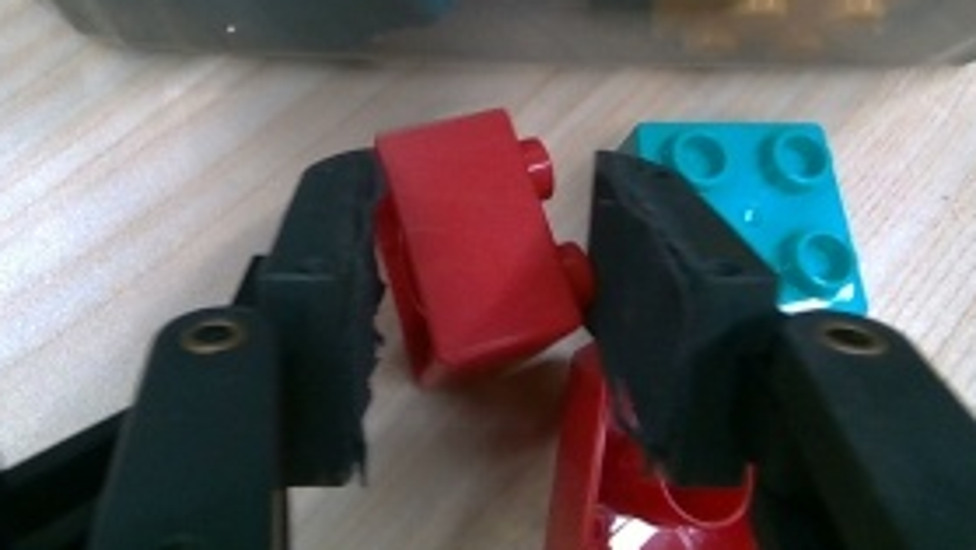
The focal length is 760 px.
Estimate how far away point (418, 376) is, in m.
0.12
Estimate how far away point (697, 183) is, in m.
0.12
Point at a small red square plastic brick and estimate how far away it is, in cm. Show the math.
Position in the image: (488, 285)
Edges: (448, 121), (512, 361)
Apparent size = sqrt((512 - 448)^2 + (361 - 121)^2) = 248 px
Physical size ≈ 3.3 cm
Depth = focal length * physical size / apparent size = 760 * 3.3 / 248 = 10.1 cm
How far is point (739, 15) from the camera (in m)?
0.13
